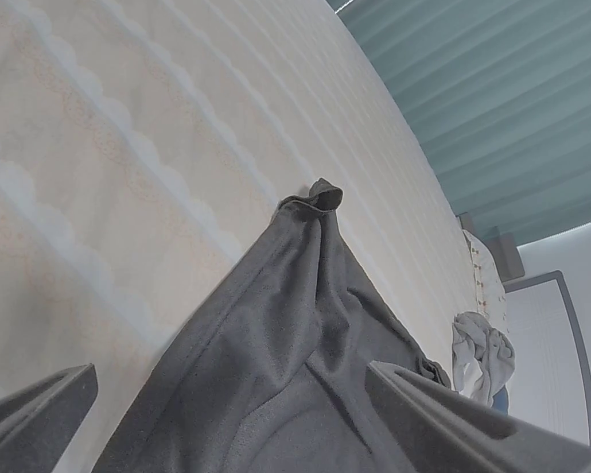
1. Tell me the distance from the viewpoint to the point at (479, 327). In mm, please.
699 mm
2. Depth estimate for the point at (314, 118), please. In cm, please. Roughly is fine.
38 cm
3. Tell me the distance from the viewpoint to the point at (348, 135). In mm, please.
467 mm
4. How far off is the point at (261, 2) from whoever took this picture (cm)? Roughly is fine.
41 cm
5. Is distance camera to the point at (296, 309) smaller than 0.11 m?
no
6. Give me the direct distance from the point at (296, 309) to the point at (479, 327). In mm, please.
701 mm
